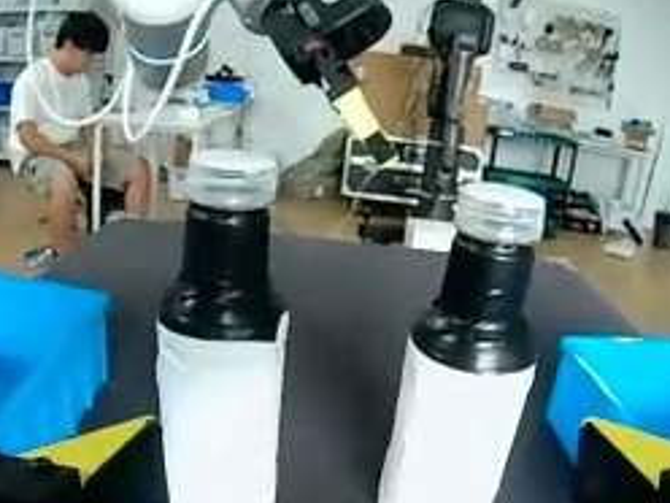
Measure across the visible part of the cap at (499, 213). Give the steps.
Real size ≈ 3.8 cm
Edges: (458, 207), (544, 220)
Size in pixels = √((544 − 458)² + (220 − 207)²) = 87 px
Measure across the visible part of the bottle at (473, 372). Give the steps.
Real size ≈ 5.9 cm
Edges: (407, 360), (532, 384)
Size in pixels = √((532 − 407)² + (384 − 360)²) = 127 px
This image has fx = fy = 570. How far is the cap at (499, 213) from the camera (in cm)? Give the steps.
Depth = focal length × real size ÷ size in pixels = 570 × 3.8 ÷ 87 = 24.9 cm
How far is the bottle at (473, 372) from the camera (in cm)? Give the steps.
Depth = focal length × real size ÷ size in pixels = 570 × 5.9 ÷ 127 = 26.5 cm
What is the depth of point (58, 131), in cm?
214.0
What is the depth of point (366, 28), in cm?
53.6
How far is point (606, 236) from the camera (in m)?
4.26
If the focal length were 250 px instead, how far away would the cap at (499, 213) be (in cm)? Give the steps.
Depth = focal length × real size ÷ size in pixels = 250 × 3.8 ÷ 87 = 10.9 cm
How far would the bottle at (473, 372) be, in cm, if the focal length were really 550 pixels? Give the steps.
Depth = focal length × real size ÷ size in pixels = 550 × 5.9 ÷ 127 = 25.6 cm
